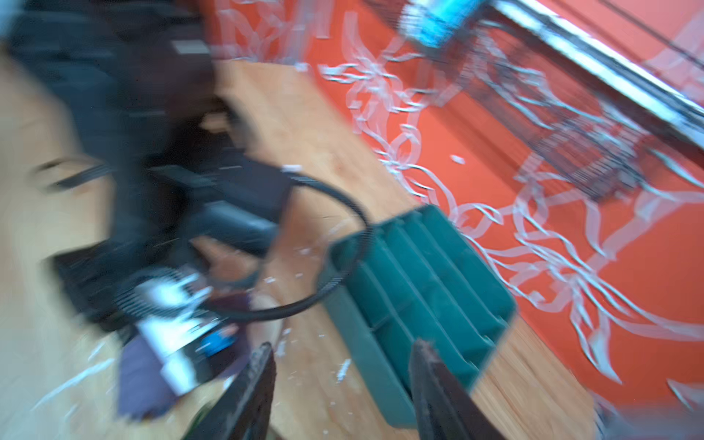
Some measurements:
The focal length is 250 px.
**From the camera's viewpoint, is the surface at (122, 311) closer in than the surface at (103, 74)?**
no

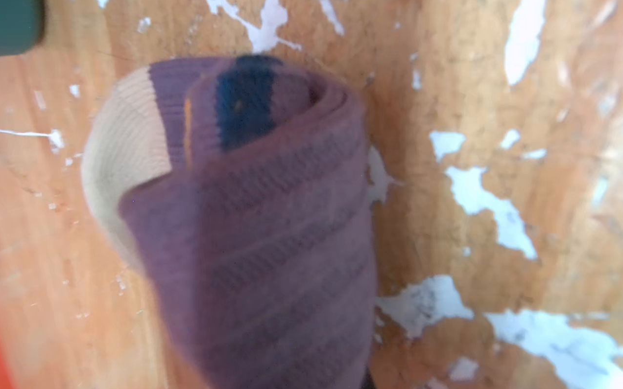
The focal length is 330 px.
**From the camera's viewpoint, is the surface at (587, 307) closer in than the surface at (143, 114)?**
yes

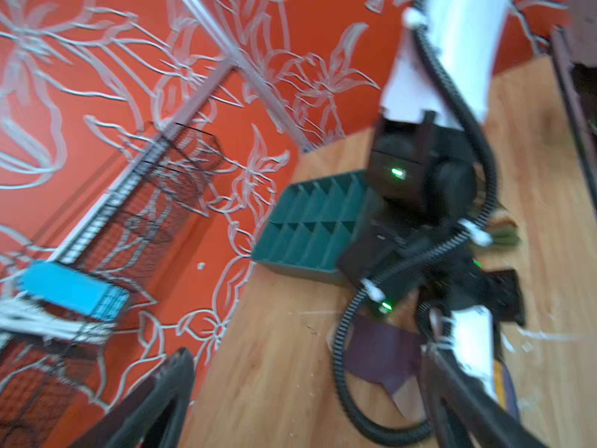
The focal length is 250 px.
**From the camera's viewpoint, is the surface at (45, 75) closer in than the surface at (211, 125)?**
yes

